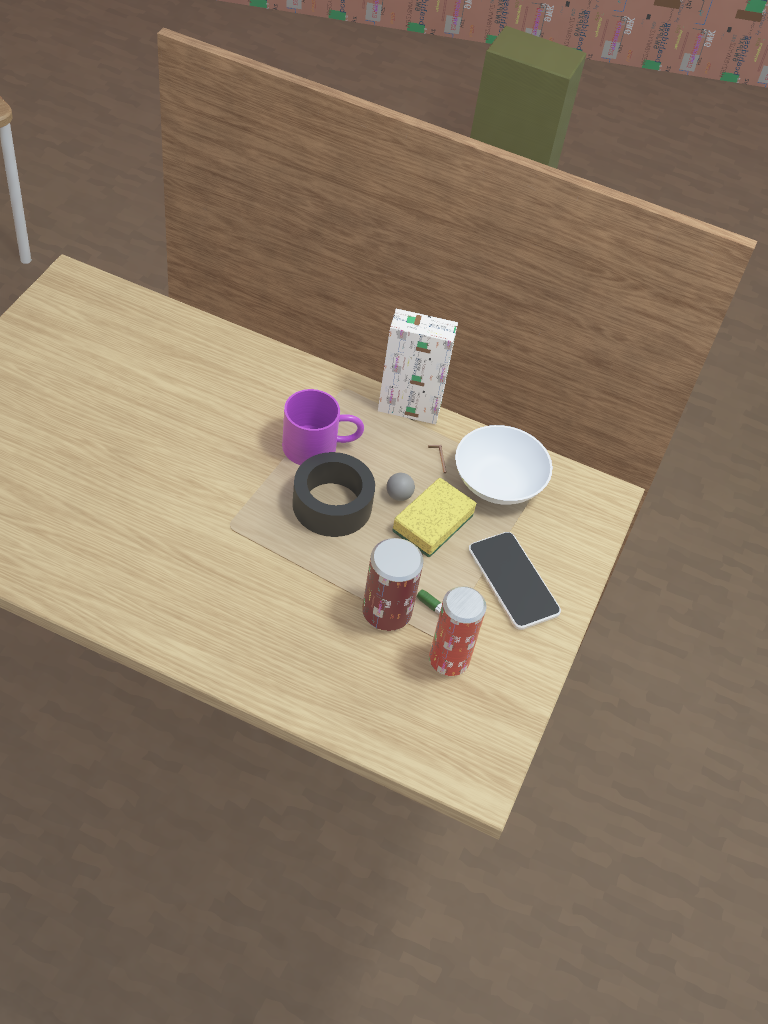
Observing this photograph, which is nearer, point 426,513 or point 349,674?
point 349,674

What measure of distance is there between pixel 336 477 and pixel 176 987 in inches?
41.99

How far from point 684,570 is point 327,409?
1421mm

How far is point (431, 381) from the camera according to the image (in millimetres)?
1772

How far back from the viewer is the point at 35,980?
220.6 centimetres

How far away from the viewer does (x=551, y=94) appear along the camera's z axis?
10.499ft

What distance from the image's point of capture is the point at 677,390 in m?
2.088

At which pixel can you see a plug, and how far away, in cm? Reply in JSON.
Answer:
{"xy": [429, 601], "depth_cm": 163.1}

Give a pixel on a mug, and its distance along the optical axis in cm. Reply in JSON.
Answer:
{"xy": [314, 416], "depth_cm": 179.2}

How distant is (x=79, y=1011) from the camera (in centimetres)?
218.2

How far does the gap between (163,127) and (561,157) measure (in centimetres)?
198.8

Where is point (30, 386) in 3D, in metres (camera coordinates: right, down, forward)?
(-0.514, -0.183, 1.806)

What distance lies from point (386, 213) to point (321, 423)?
475mm

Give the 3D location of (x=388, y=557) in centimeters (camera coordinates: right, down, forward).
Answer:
(0.6, 5.6, 153.2)

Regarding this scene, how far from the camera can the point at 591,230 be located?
1932 mm

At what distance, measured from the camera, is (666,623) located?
2820mm

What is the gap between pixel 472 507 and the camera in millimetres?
1715

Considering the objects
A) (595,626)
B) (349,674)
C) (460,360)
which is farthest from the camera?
(595,626)

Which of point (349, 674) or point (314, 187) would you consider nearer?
point (349, 674)
